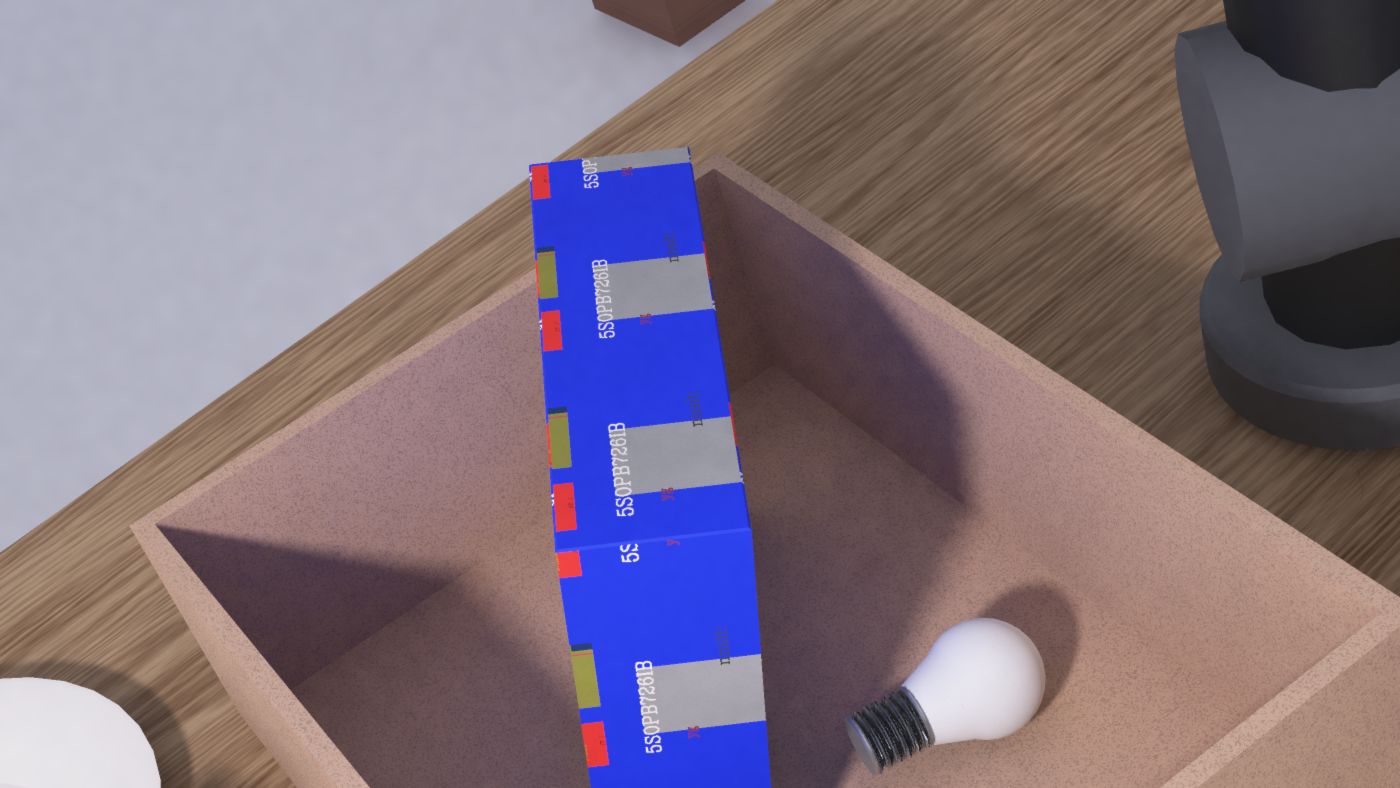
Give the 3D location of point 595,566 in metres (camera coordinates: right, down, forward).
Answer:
(-0.033, 0.055, 0.746)

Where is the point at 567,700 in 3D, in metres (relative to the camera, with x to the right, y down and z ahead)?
(-0.055, 0.128, 0.973)

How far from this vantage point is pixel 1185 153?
1.14m

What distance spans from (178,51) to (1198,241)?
202.0cm

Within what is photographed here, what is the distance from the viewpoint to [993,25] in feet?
4.14

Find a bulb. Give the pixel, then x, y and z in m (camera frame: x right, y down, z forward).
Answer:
[954, 695], at (0.095, 0.113, 0.876)

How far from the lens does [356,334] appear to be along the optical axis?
120.2 cm

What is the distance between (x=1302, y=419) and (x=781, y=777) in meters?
0.26

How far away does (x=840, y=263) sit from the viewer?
964 millimetres

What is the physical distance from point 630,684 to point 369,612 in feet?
0.89

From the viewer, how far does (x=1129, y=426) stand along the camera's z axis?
0.84 metres

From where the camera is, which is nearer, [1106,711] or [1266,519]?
[1266,519]

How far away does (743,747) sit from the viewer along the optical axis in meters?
0.81

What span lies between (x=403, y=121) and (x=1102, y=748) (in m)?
1.86

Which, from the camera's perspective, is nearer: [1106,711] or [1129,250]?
[1106,711]

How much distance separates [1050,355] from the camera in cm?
105.9

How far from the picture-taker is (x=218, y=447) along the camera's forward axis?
1.16 meters

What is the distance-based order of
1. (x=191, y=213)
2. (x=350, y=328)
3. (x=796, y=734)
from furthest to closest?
(x=191, y=213) > (x=350, y=328) > (x=796, y=734)
